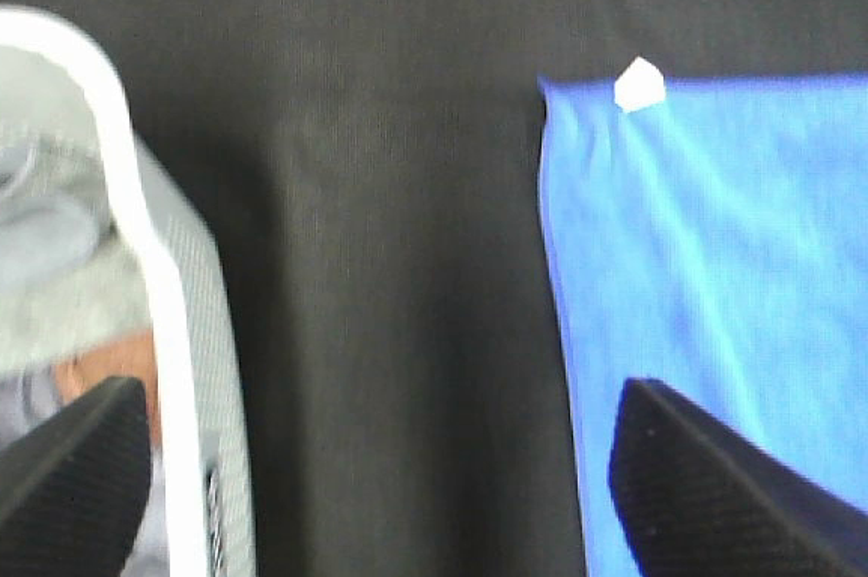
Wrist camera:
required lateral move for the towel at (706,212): right
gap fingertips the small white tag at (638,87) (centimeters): 37.7
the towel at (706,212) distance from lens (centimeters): 42.6
